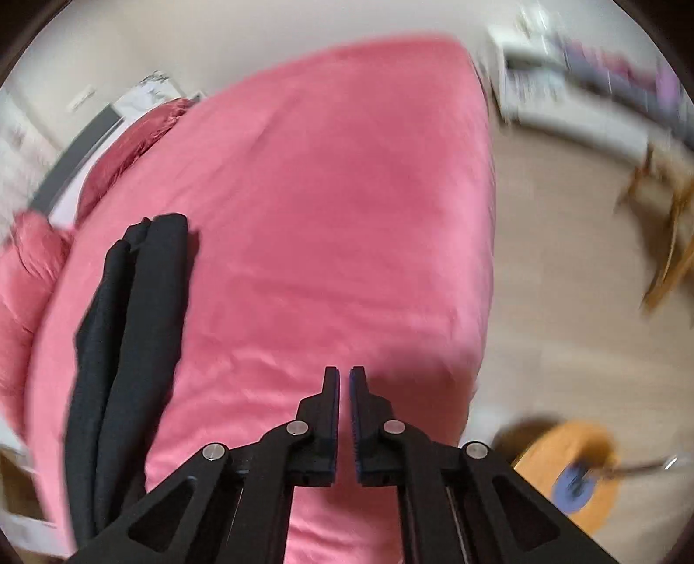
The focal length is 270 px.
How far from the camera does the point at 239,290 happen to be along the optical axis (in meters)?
0.210

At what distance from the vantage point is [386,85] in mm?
323

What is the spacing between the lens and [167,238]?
25.2 cm

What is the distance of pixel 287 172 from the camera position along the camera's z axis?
269 millimetres

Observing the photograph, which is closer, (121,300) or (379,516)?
(379,516)

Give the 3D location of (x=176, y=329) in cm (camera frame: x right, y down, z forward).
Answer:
(-15.5, 4.0, 20.9)

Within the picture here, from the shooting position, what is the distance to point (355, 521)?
115mm

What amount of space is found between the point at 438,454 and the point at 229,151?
0.440 m

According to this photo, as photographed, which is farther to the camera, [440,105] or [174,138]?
[174,138]

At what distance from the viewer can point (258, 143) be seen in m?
0.334

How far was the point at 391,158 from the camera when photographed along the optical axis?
0.767ft

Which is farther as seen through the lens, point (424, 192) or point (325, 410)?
point (424, 192)

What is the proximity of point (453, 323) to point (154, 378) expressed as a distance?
0.243m

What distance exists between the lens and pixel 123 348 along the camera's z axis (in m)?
0.190

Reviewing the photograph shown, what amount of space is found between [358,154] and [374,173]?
0.126ft

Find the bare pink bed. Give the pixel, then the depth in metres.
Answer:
(329,207), 0.223 metres

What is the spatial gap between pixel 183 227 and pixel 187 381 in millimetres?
173

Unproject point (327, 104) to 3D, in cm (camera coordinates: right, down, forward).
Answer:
(-2.8, -25.9, 33.5)

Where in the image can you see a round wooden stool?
(574, 469)
